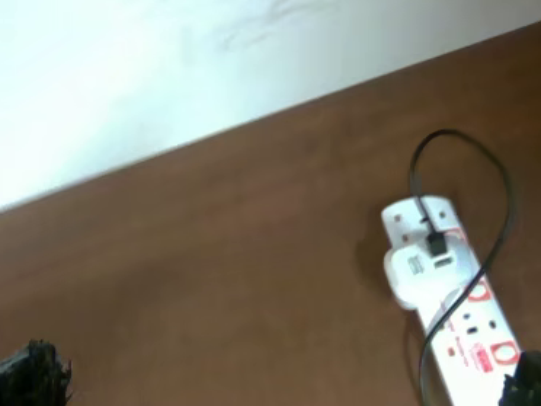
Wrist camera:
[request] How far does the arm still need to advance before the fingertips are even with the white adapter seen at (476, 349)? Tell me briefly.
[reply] Estimated 8.8 inches.
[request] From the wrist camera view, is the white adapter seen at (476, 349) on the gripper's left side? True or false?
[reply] false
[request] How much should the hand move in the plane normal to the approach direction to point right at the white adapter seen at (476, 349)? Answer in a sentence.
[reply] Move the gripper 5.9 inches right and 7.9 inches down.
